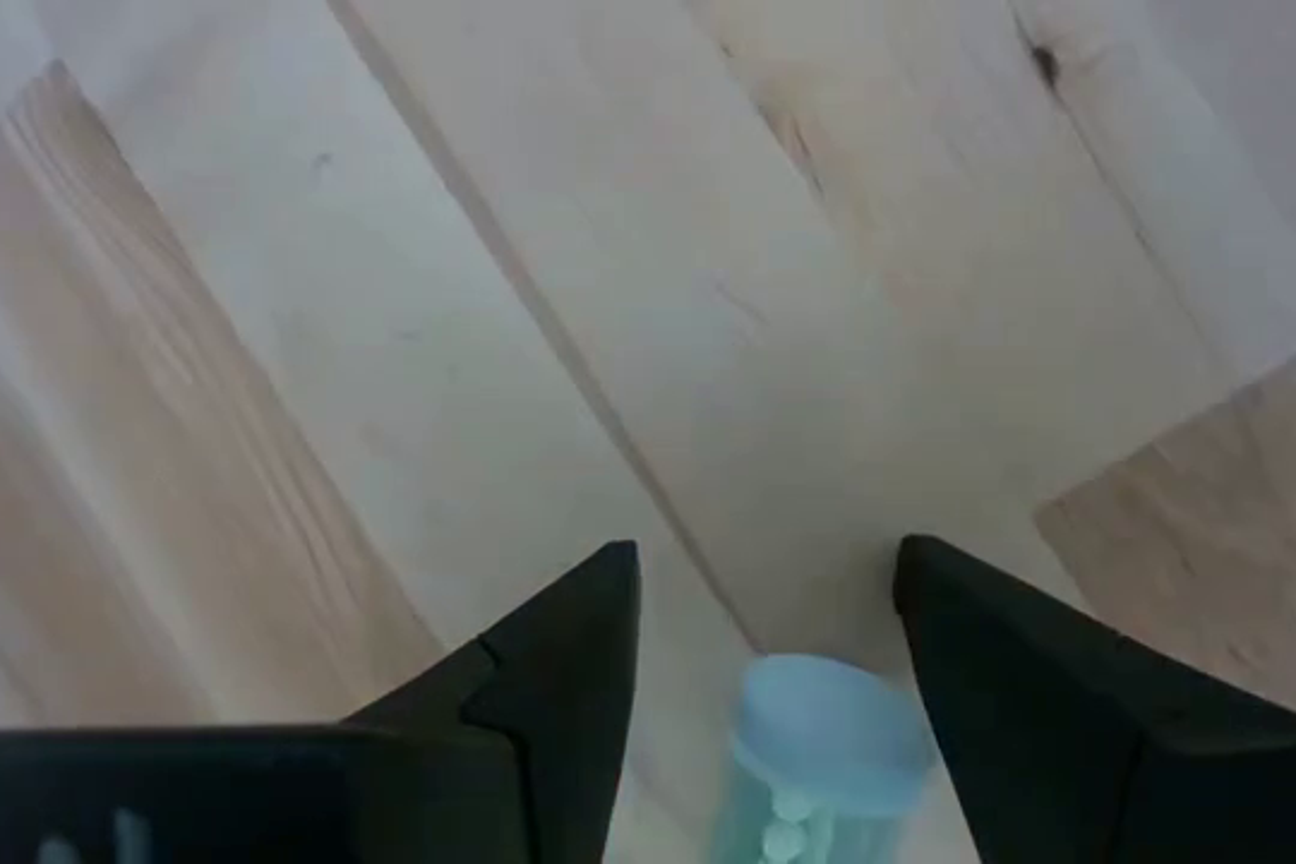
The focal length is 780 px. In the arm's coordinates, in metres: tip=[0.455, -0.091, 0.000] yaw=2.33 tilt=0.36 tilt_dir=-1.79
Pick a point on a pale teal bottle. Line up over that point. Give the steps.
Pale teal bottle: pixel (831, 735)
Spot straight below the gripper: (775, 567)
Error right in the image ≈ 0.008 m
Error up in the image ≈ -0.022 m
Image right, in the arm's axes = (cos(yaw), sin(yaw)) = (cos(2.33), sin(2.33)) = (-0.688, 0.725)
Image up, in the arm's axes = (-sin(yaw), cos(yaw)) = (-0.725, -0.688)
Move = error right · image right + error up · image up = 0.008 · (-0.688, 0.725) + (-0.022) · (-0.725, -0.688) = (0.010, 0.021) m
Target = tip + move = (0.455, -0.091) + (0.010, 0.021) = (0.465, -0.070) m
Length of the move = √(0.010² + 0.021²) = 0.023 m
Lined up before moving (within 0.02 m)? 0.023 ≥ 0.02, so no
